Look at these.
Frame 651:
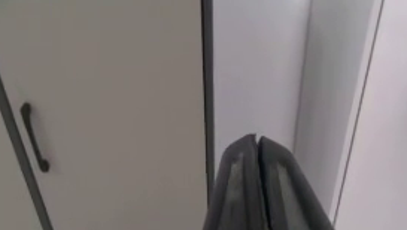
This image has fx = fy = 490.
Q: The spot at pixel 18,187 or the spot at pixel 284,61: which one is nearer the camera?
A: the spot at pixel 18,187
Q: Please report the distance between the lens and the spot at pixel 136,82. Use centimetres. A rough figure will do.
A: 49 centimeters
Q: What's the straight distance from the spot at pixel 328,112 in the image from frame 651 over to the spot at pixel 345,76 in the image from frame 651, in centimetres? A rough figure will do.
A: 8 centimeters
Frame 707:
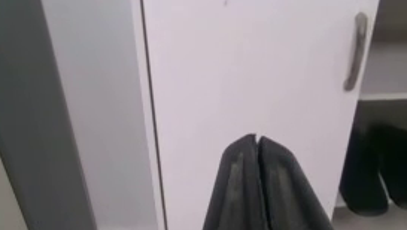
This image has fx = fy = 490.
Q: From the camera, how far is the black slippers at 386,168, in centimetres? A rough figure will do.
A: 65 centimeters
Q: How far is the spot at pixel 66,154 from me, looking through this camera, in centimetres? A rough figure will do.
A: 71 centimeters
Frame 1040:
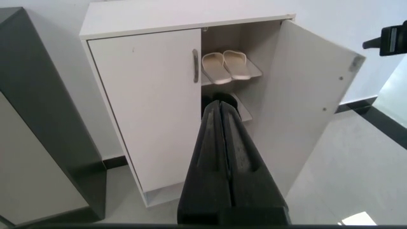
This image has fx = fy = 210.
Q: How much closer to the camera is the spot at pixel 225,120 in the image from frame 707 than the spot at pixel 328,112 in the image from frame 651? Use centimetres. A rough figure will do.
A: 11 centimeters
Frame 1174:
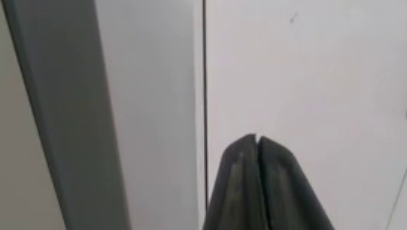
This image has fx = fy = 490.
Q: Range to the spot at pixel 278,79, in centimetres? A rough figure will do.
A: 42 centimeters
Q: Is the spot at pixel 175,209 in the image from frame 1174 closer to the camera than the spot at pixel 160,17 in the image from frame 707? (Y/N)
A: N
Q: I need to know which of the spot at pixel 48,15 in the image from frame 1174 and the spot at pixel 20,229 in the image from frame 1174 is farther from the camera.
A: the spot at pixel 20,229 in the image from frame 1174
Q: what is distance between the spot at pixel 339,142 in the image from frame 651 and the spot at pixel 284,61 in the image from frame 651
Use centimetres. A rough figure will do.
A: 21 centimeters
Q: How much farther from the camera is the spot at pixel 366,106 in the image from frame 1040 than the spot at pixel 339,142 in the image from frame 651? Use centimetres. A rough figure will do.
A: 72 centimeters
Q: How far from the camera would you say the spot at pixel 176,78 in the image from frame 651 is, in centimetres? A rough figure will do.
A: 49 centimeters
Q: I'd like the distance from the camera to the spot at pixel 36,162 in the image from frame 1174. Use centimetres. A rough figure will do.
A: 49 centimeters
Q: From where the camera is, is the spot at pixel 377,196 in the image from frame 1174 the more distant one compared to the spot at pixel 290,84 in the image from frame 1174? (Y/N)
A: Y
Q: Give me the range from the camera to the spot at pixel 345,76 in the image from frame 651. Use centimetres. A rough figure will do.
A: 52 centimeters
